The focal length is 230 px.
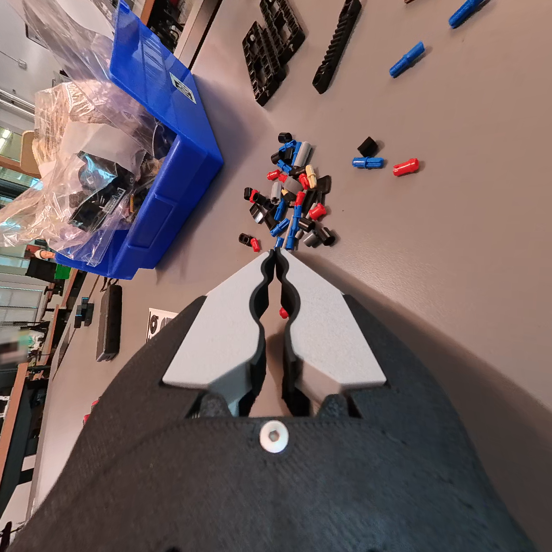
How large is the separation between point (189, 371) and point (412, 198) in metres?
0.115

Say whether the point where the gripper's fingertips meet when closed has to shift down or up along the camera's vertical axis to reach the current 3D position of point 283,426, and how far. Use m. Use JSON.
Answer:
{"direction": "down", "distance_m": 0.049}

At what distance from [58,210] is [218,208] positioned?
0.507ft

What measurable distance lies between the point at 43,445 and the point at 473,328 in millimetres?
1323

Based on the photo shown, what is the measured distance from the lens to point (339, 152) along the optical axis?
0.140m

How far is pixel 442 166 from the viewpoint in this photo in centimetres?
10.0

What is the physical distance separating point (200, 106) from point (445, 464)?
1.229 ft

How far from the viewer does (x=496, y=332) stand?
8.0cm

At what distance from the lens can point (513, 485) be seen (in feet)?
0.233

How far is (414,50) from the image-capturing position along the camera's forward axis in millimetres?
112

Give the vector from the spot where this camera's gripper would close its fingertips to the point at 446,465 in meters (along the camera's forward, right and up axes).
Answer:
(-0.103, 0.035, -0.055)

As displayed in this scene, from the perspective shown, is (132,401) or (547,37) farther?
(547,37)

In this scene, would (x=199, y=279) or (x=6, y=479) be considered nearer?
(x=199, y=279)

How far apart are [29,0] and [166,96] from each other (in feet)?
0.289

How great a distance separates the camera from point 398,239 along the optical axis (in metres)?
0.108

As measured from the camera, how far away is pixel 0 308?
195.39 inches

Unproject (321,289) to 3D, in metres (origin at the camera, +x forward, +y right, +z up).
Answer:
(0.099, 0.019, -0.006)

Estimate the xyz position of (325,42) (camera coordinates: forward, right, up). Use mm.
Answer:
(166, 35, 167)

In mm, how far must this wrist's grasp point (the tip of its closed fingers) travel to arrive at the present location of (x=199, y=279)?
115

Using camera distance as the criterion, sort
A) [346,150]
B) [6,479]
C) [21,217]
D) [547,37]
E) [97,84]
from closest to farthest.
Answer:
[547,37] < [346,150] < [97,84] < [21,217] < [6,479]

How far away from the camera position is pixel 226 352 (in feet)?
0.236

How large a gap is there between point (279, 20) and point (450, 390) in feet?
0.982

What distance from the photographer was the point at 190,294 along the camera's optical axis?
0.242 metres

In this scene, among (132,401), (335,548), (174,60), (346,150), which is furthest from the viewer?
(174,60)

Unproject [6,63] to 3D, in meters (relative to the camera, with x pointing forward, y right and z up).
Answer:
(4.860, -5.656, 4.461)

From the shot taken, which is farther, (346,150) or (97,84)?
(97,84)

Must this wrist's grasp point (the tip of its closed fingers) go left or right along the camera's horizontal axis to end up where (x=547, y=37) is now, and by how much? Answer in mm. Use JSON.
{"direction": "right", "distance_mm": 98}
